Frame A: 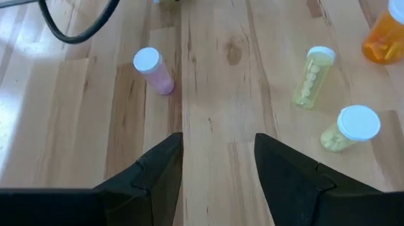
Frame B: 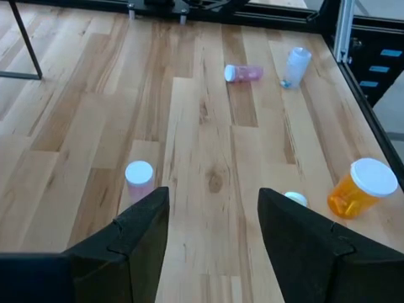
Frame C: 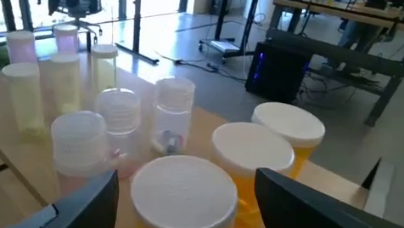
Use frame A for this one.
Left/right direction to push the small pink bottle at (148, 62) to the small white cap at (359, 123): right.
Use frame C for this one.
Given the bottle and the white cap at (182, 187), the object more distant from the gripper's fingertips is the bottle.
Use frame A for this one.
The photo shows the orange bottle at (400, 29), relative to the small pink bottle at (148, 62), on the right.
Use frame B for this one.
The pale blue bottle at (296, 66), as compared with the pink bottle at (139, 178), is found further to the right in the image.
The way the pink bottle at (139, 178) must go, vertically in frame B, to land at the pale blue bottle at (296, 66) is up.
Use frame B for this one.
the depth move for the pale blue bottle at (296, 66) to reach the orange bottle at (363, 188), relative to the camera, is closer
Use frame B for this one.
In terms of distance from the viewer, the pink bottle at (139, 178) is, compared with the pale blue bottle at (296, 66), closer.
